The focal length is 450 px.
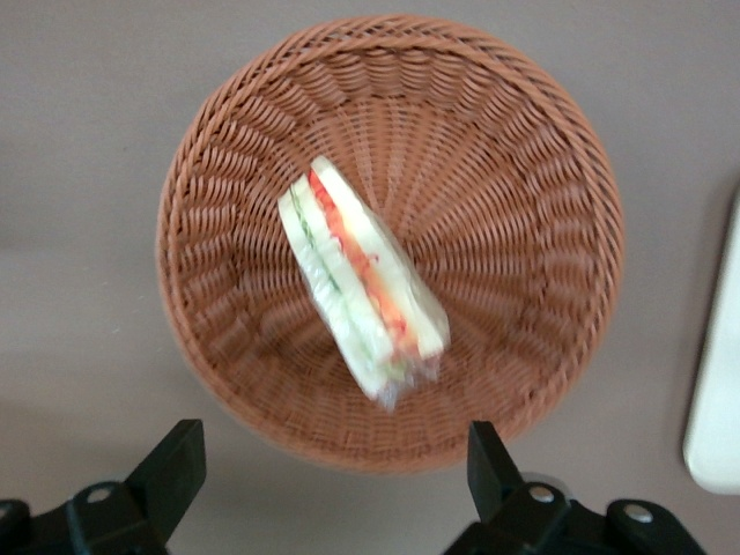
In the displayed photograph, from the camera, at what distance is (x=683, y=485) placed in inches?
15.03

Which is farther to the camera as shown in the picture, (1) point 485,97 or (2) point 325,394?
(2) point 325,394

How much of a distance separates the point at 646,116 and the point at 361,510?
15.01 inches

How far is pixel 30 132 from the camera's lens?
0.313m

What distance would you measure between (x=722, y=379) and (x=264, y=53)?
0.410 meters

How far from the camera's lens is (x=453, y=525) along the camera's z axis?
39.3 cm

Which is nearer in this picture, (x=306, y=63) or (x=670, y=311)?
(x=306, y=63)

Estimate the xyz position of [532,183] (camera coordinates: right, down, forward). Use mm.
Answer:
(107, -68, 301)

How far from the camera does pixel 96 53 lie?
301 mm

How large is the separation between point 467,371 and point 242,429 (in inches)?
7.50

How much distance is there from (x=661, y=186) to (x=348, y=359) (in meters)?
0.263

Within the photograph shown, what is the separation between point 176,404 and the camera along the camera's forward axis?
0.365 metres

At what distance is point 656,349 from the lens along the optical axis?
35.1 centimetres

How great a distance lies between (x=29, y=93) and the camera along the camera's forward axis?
0.307 meters

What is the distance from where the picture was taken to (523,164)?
0.298 meters

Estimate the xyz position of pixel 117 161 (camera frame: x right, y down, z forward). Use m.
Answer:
(-0.182, -0.087, 0.318)

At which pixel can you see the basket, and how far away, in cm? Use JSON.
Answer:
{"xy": [542, 186], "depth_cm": 29.6}

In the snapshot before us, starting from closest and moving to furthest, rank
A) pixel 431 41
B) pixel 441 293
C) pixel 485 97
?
pixel 431 41 → pixel 485 97 → pixel 441 293
